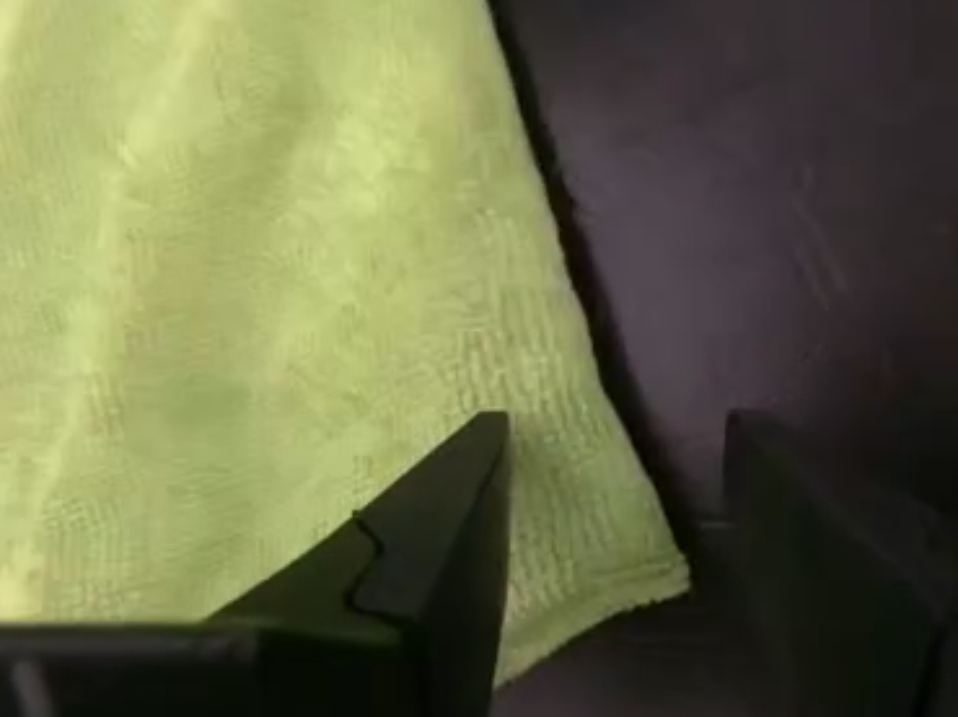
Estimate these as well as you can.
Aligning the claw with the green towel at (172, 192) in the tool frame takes 7.3 cm to the left and 2.5 cm up.
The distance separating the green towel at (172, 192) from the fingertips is 8.9 cm.
